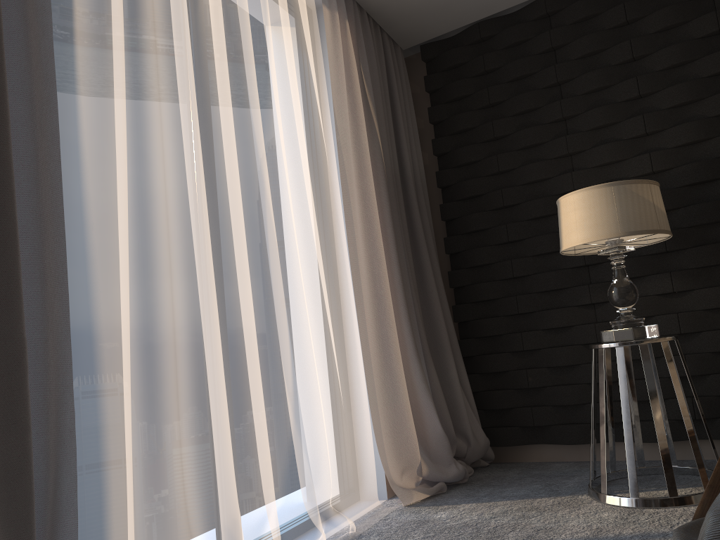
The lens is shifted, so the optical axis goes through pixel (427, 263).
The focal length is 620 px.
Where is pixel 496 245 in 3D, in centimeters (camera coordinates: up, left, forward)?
(11, -38, 347)

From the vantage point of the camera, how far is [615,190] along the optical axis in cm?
246

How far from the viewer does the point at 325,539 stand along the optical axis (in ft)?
7.21

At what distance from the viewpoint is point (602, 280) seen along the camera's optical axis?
10.4 ft

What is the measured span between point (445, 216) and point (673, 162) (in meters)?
1.26

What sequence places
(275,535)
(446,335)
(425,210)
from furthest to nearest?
(425,210) > (446,335) > (275,535)

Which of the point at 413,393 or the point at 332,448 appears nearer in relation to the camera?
the point at 332,448

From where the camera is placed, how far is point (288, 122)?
2.49 meters

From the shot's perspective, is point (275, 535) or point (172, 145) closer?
point (172, 145)

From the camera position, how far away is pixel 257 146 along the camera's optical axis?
2.18 meters

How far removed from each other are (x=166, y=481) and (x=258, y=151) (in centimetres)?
112

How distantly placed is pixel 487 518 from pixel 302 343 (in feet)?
3.20

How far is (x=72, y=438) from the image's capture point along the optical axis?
1274 mm

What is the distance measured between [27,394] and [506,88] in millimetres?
2909

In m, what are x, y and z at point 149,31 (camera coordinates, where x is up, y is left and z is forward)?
(0.67, 0.80, 1.78)

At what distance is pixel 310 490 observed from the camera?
2125 millimetres

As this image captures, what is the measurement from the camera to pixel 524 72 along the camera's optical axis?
3408 millimetres

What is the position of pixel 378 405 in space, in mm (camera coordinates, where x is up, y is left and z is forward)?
(-634, 222, 2772)

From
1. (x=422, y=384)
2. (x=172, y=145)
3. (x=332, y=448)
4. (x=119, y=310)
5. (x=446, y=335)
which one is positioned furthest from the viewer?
(x=446, y=335)

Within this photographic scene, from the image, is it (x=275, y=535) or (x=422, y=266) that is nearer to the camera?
(x=275, y=535)

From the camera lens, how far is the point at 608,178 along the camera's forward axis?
3.18m

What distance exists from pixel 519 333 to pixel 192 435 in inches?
77.7

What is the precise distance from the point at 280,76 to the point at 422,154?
143 centimetres
